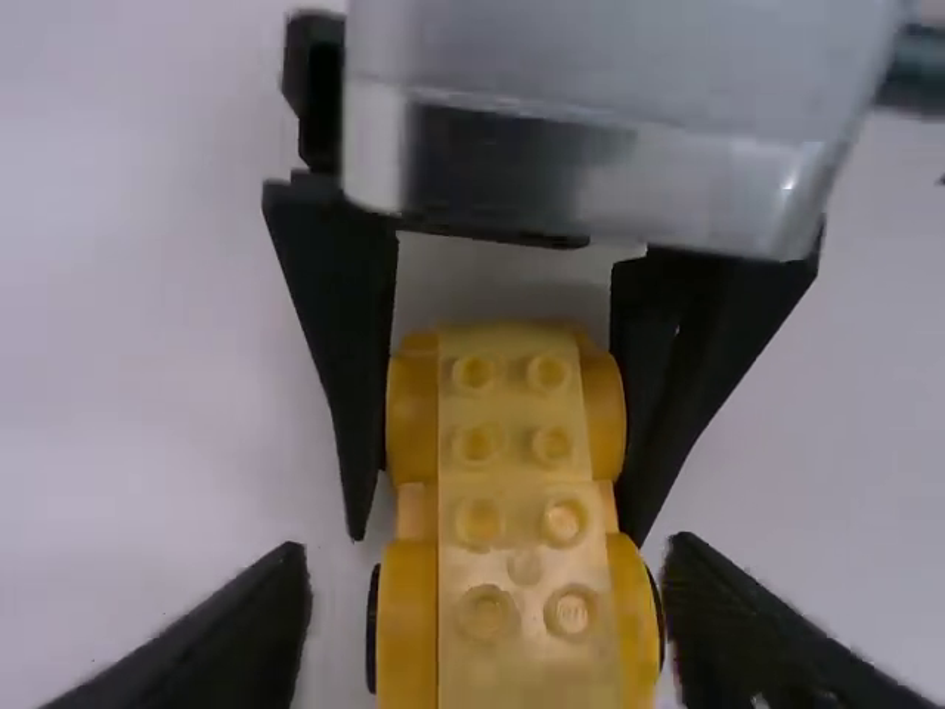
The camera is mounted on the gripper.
How far away along the pointing direction is the studded yellow block at (x=507, y=417) from the gripper fingertips?
1) 2.1 inches
2) 3.9 inches
3) 1.1 inches
4) 7.1 inches
Answer: 3)
Gripper-frame vertical error to the studded yellow block at (x=507, y=417)?
Answer: 0.5 inches up
